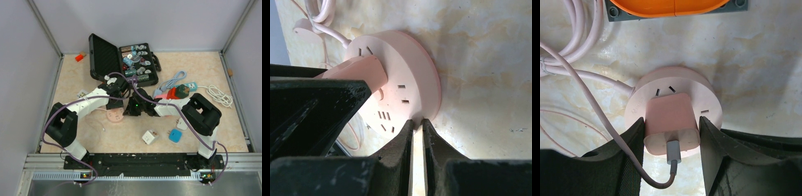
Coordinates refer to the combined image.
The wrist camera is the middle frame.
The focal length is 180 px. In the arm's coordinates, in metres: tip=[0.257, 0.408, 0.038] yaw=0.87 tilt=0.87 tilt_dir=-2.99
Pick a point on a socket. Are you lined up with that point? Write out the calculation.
Socket: pixel (410, 79)
Going straight down, the gripper lands at: (437, 113)
Offset right in the image ~ -0.003 m
Offset up in the image ~ 0.037 m
Image right, in the arm's axes = (cos(yaw), sin(yaw)) = (cos(0.87), sin(0.87)) = (0.645, 0.764)
Image up, in the arm's axes = (-sin(yaw), cos(yaw)) = (-0.764, 0.645)
Move = offset right * image right + offset up * image up = -0.003 * (0.645, 0.764) + 0.037 * (-0.764, 0.645) = (-0.030, 0.022) m
Goal = tip + move = (0.257, 0.408) + (-0.030, 0.022) = (0.227, 0.430) m
Length of the move = sqrt((-0.030)**2 + 0.022**2) = 0.037 m
Lined up (within 0.02 m)? 0.037 >= 0.02, so no
